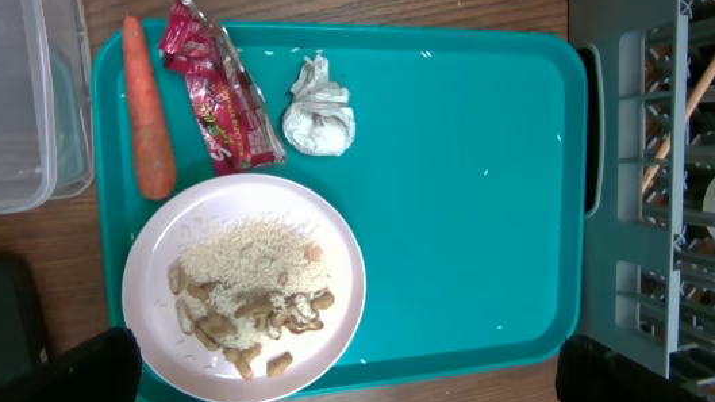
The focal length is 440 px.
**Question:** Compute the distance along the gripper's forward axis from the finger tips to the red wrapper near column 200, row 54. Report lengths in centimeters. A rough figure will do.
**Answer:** 24 cm

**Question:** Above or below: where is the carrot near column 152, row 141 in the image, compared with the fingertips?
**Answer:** above

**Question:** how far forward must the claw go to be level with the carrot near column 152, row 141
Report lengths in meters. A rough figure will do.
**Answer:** 0.22 m

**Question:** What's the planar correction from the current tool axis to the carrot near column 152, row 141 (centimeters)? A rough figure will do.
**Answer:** 14 cm to the left and 3 cm down

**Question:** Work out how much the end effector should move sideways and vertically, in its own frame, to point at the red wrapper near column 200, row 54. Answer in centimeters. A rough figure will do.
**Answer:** 10 cm to the left and 3 cm up

